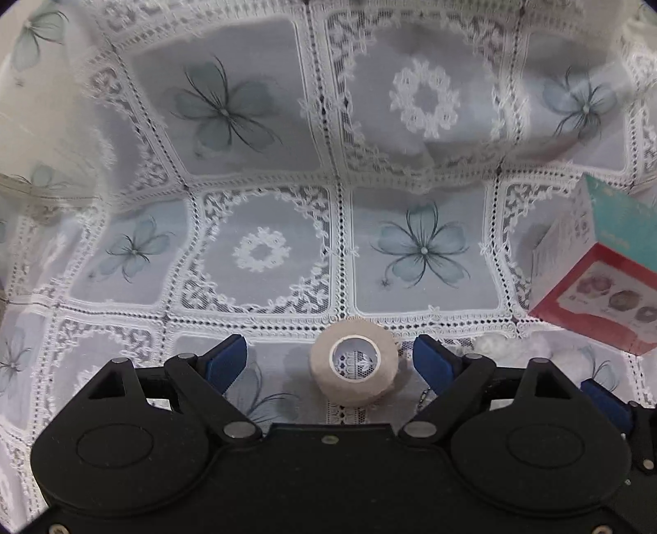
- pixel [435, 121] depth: 6 in.
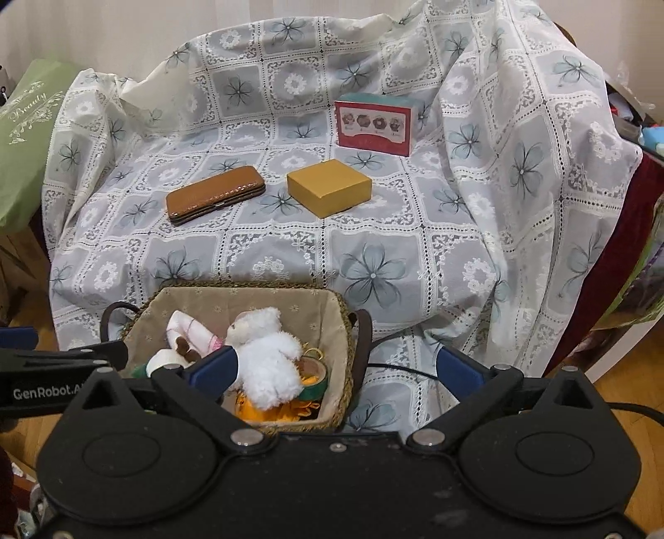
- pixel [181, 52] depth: 18 in.
